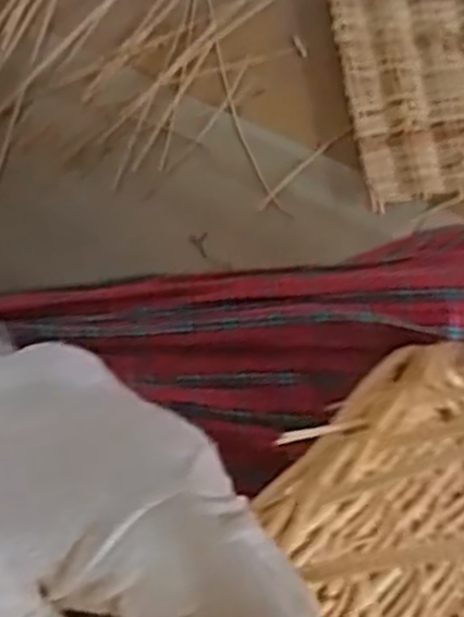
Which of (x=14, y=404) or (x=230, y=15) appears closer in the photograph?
(x=14, y=404)

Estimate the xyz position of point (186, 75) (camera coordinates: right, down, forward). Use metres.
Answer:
(-0.049, -0.258, 0.923)

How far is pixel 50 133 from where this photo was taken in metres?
0.925

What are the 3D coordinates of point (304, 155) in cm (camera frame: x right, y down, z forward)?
(7.9, -16.6, 88.9)

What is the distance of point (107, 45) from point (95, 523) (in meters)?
0.824

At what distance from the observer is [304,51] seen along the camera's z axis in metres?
0.916

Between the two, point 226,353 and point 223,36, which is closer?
point 226,353

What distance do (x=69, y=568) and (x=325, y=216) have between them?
0.698m

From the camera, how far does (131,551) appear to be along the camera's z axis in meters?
0.198

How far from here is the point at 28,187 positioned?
3.012 ft

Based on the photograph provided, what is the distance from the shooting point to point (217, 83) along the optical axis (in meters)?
0.921

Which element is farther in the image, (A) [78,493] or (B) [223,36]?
(B) [223,36]

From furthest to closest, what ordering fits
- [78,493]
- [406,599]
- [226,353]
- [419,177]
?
[419,177]
[226,353]
[406,599]
[78,493]

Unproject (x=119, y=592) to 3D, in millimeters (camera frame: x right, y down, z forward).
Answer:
(-26, 67, 201)

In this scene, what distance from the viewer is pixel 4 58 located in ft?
3.132

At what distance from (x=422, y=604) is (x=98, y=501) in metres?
0.246

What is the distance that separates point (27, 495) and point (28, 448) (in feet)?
0.040

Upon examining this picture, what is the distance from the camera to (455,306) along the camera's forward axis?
46.3 cm

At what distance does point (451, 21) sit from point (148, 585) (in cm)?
83.5

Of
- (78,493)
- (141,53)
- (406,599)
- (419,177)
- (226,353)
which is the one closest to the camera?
(78,493)

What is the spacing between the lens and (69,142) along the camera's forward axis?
919 millimetres

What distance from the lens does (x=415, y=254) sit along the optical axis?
0.498 m

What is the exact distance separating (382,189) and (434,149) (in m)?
0.072
